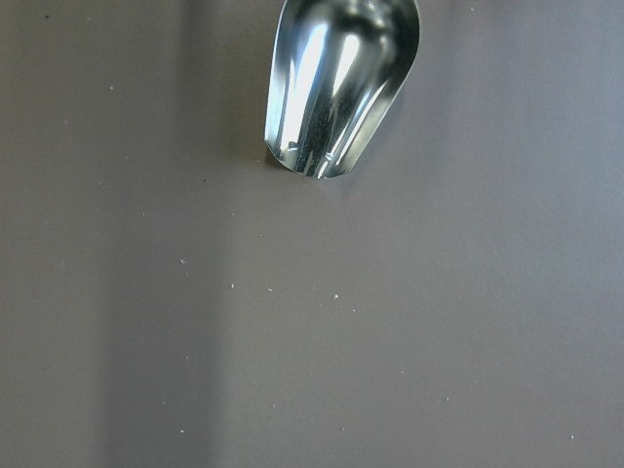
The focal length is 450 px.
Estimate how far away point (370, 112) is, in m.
0.32
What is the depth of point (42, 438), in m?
0.34
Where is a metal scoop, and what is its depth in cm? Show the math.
Pixel: (343, 53)
Opposite edges: (271, 78), (397, 92)
Size in the image = √((397 - 271)² + (92 - 78)²) = 127 px
True size ≈ 8.8 cm
Distance from the camera = focal length × true size / size in the image = 450 × 8.8 / 127 = 31.2 cm
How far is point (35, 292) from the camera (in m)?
0.34
